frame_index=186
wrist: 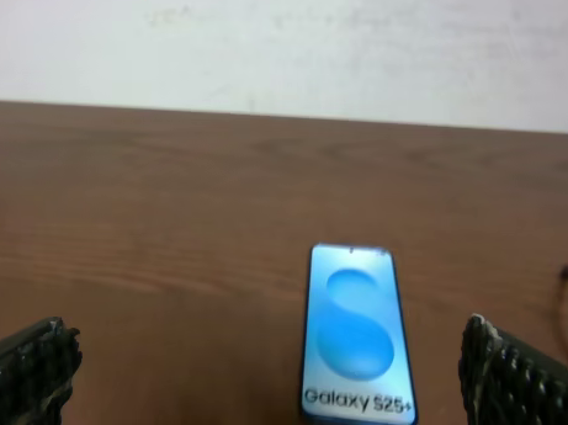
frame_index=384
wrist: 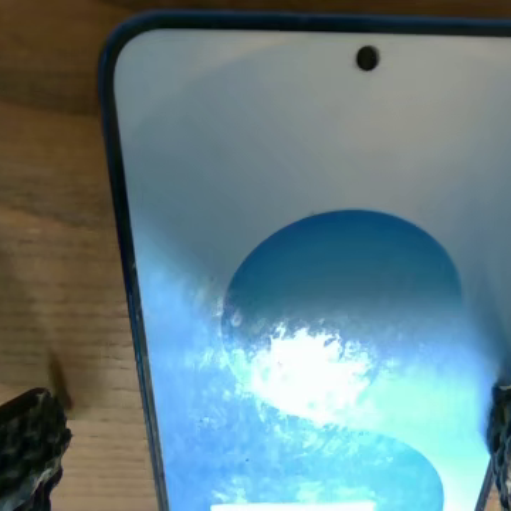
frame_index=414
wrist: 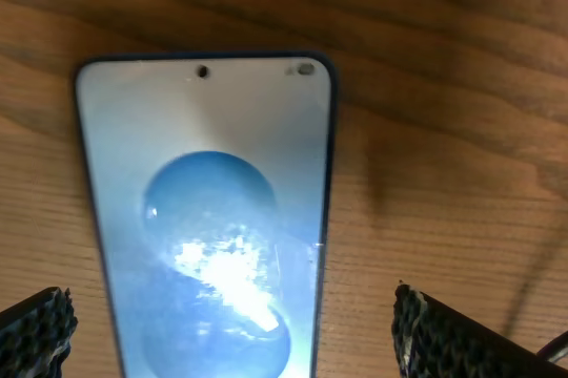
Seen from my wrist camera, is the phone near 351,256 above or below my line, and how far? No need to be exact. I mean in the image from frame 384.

Around 4 cm up, I think.

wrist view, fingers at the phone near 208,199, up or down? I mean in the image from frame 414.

In the picture, up.

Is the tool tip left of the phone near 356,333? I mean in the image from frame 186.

yes

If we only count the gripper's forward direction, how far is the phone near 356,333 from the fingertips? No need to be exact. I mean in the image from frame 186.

Roughly 15 cm.

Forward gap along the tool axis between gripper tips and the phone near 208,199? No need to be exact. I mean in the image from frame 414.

About 3 cm, forward only.

